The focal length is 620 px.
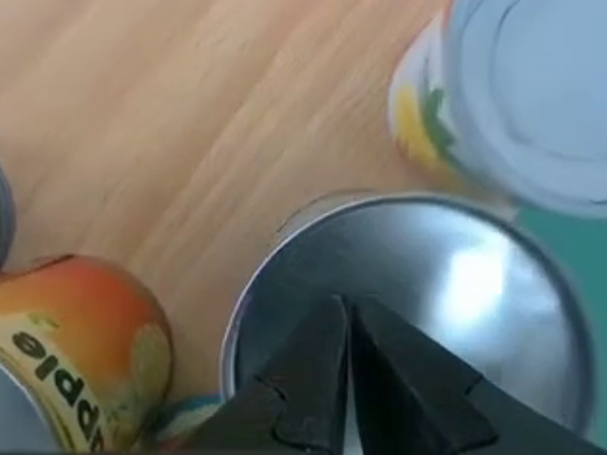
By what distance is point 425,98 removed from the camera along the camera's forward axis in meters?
0.140

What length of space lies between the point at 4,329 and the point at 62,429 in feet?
0.077

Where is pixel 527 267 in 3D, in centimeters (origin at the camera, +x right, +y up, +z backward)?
(4.4, -0.8, -12.2)

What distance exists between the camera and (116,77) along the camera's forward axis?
20.2cm

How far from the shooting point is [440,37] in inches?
4.99

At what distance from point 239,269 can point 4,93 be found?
3.81 inches

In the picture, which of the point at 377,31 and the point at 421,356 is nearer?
the point at 421,356

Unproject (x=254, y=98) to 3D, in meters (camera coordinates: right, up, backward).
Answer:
(-0.016, 0.042, -0.203)

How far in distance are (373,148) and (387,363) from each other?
133 mm

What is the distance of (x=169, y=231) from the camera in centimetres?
20.6

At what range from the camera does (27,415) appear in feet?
0.363

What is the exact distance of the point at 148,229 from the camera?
0.674 feet

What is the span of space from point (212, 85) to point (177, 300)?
0.236 ft

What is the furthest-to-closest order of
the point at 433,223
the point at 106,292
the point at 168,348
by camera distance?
the point at 168,348
the point at 106,292
the point at 433,223

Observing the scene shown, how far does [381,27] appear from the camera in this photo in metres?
0.202

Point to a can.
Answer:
(412, 315)

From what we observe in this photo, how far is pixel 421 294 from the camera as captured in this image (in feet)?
0.396

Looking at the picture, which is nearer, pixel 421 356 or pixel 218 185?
pixel 421 356
